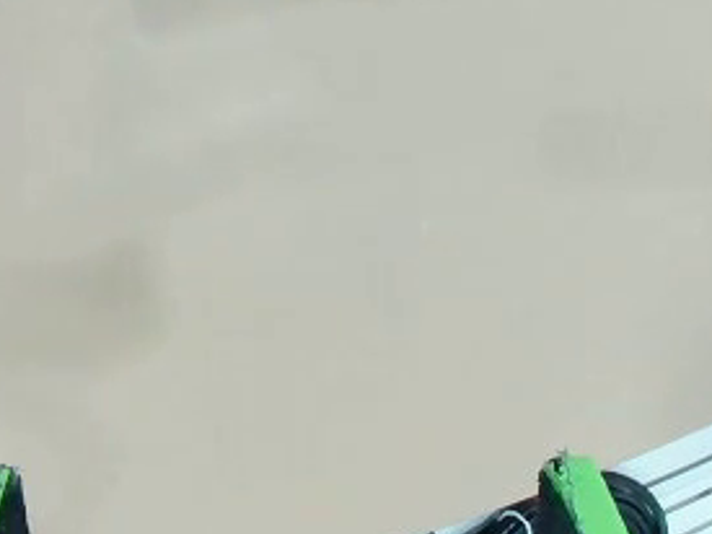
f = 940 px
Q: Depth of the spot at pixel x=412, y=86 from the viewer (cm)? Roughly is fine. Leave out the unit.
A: 37
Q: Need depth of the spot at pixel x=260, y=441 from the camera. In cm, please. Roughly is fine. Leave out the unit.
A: 38
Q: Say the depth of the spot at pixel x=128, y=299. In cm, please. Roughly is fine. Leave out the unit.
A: 35
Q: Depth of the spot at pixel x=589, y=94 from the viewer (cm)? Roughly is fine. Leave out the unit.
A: 40
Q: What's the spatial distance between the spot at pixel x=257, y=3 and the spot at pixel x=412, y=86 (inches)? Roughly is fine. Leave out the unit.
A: 3
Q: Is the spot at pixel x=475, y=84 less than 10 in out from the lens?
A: No
